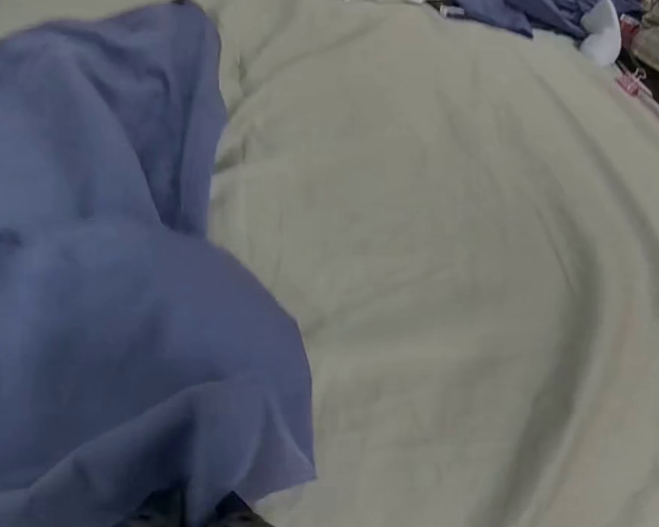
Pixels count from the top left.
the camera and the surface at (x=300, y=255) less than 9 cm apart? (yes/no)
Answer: No
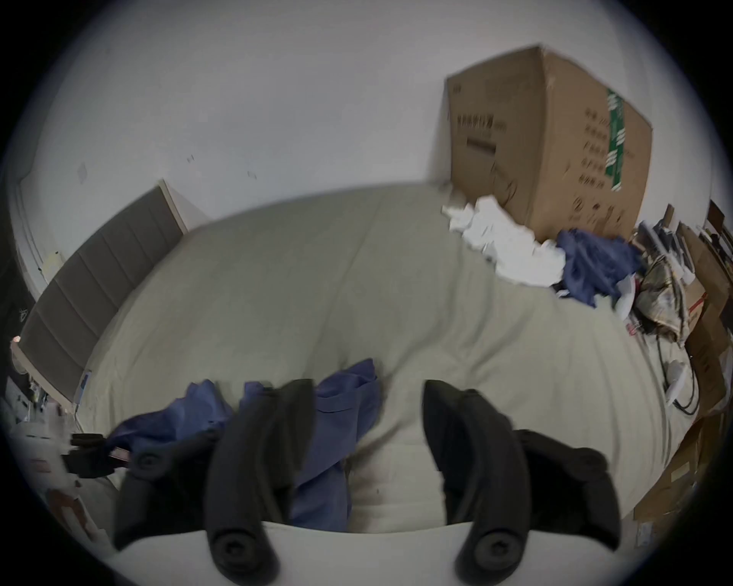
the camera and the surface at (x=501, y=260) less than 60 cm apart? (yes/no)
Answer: Yes
